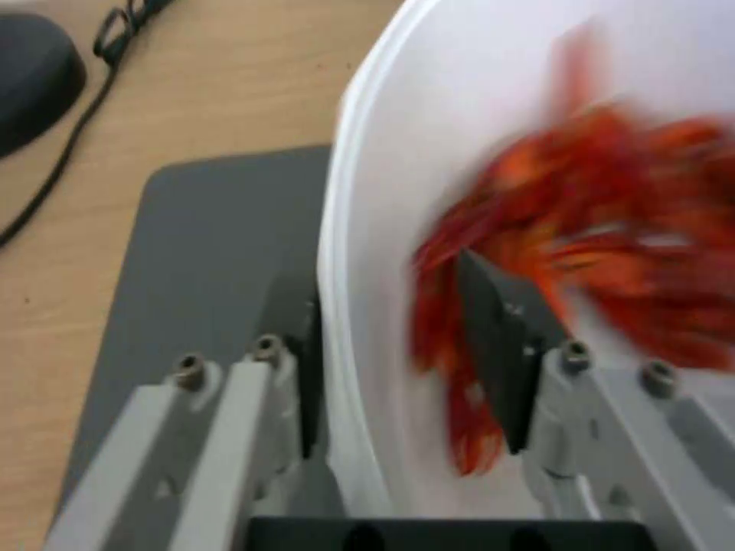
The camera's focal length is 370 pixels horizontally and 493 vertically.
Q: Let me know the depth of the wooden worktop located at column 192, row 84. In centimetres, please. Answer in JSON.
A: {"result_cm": 31.2}
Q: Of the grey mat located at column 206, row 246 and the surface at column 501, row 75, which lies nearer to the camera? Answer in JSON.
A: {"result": "surface at column 501, row 75"}
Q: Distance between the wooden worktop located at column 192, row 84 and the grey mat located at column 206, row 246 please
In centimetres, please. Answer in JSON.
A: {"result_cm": 15.0}
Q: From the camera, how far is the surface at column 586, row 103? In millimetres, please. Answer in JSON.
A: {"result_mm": 182}
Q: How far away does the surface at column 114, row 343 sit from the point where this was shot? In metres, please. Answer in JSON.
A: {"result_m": 0.191}
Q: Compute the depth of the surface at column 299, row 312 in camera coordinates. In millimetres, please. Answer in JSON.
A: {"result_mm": 99}
